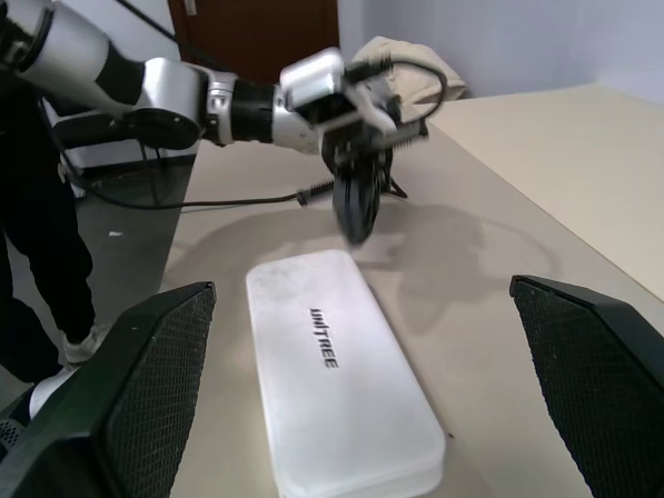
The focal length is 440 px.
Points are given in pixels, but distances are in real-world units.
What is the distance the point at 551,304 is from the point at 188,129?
0.348 metres

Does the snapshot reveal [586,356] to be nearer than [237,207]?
Yes

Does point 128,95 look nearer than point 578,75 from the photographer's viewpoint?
Yes

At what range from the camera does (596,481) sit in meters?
0.071

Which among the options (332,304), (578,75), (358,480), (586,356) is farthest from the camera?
(578,75)

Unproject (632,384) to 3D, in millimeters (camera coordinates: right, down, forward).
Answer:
(45, 20, 65)

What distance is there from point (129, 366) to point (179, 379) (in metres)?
0.016

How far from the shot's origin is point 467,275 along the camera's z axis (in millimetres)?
357

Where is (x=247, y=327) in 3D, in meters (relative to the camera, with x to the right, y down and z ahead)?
(-0.063, 0.059, 0.328)

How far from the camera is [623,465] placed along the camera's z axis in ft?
0.216

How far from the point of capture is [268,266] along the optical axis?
36.5 centimetres

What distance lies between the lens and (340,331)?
303 millimetres

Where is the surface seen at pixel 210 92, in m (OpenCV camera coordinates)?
(-0.105, -0.136, 0.380)

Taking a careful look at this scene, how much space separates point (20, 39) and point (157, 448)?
342 millimetres

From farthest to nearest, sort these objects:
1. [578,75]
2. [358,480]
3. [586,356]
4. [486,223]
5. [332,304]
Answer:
1. [578,75]
2. [486,223]
3. [332,304]
4. [358,480]
5. [586,356]

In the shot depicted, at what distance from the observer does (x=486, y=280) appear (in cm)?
34.9

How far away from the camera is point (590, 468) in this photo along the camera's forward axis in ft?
0.239

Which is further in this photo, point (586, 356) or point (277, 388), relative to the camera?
point (277, 388)

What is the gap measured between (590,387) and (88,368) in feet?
0.265

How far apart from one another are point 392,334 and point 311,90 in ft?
0.559

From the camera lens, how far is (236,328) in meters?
0.327

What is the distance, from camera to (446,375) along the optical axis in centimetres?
27.0

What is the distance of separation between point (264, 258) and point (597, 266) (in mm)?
282
